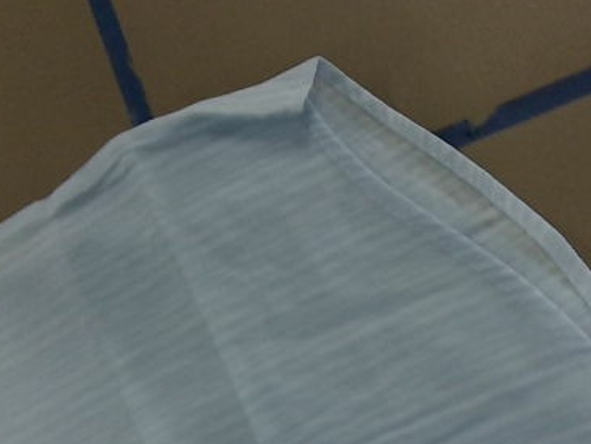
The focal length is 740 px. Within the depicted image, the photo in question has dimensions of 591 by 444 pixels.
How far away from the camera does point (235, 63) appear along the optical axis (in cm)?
31.5

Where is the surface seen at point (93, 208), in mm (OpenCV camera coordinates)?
(-85, -6, 317)

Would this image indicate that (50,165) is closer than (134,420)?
No

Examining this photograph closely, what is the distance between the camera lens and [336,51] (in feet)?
0.999

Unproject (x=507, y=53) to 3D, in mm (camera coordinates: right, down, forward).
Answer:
(83, -66, 286)

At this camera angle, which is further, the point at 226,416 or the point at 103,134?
the point at 103,134

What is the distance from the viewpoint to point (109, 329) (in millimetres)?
307

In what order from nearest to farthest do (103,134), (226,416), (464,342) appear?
(464,342) → (226,416) → (103,134)

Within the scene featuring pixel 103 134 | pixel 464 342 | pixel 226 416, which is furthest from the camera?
pixel 103 134

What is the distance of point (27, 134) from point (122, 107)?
46mm

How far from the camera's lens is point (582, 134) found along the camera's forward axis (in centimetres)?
27.5

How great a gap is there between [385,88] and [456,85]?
0.092 feet

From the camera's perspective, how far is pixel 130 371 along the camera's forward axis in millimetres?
304

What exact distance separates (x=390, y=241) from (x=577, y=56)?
0.101 meters

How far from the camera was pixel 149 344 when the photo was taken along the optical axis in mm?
303

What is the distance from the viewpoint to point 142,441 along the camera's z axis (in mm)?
303

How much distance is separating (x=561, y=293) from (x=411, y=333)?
5.8cm

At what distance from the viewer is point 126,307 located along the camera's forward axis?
306 mm

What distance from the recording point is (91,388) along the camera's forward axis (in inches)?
12.13

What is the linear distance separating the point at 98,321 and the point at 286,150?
105 millimetres

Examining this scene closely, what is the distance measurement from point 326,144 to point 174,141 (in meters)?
0.065

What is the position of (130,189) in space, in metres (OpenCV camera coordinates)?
(-0.069, -0.014, 0.313)

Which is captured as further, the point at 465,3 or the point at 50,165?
the point at 50,165
